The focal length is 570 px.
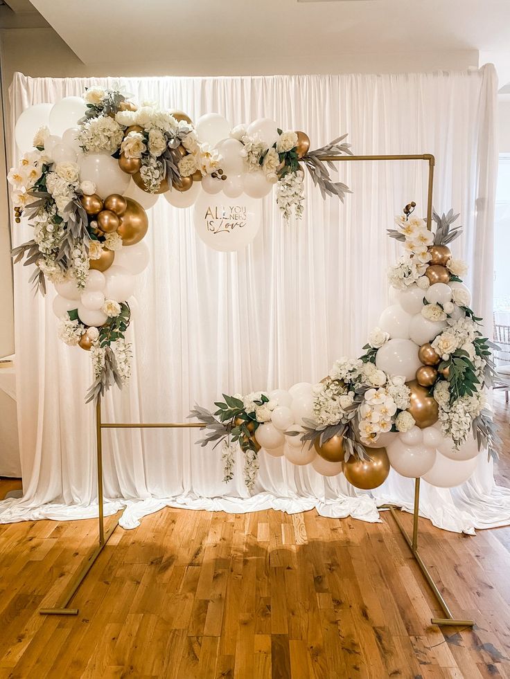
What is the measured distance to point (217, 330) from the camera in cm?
352

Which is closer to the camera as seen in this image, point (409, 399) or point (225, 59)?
point (409, 399)

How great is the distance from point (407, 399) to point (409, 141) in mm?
1805

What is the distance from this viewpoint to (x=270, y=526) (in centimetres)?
320

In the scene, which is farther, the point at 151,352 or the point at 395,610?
the point at 151,352

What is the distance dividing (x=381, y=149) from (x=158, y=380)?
6.41ft

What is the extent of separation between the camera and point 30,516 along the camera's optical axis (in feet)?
10.9

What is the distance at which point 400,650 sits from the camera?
7.05 feet

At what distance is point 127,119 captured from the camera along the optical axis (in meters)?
2.38

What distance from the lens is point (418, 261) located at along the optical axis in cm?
247

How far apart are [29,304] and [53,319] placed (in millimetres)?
176

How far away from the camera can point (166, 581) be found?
2.64 m

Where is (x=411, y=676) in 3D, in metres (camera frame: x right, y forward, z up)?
(0.55, 2.00, -1.18)

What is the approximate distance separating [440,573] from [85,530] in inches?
74.1

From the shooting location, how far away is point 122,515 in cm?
334

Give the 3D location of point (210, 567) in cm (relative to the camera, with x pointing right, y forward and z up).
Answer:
(-21, 276, -110)

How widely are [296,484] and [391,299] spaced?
1480 millimetres

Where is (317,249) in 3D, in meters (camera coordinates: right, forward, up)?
(0.38, 3.46, 0.54)

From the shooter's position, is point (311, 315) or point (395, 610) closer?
point (395, 610)

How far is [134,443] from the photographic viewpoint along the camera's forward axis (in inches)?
140

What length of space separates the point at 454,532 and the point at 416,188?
1.98 m
